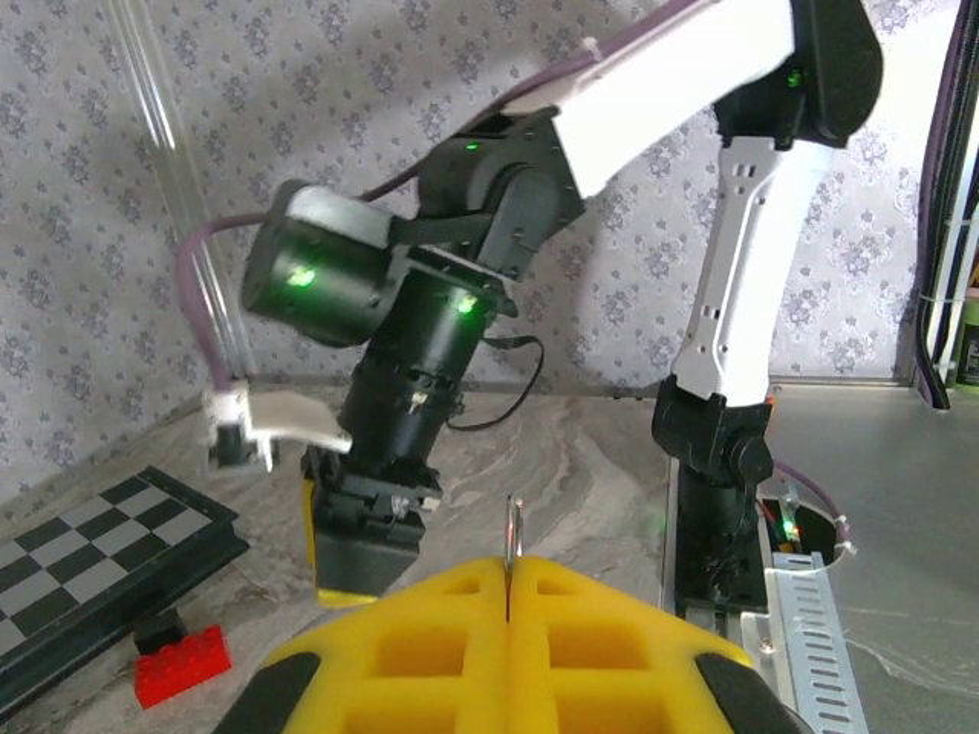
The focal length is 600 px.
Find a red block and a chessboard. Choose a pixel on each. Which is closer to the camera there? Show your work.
Red block: pixel (181, 665), depth ≈ 45.2 cm
Chessboard: pixel (107, 565), depth ≈ 53.2 cm
Comparison: 45.2 < 53.2
Closer to the camera: red block
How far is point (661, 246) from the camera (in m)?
0.77
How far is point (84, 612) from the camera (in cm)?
48.2
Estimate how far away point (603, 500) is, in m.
0.61
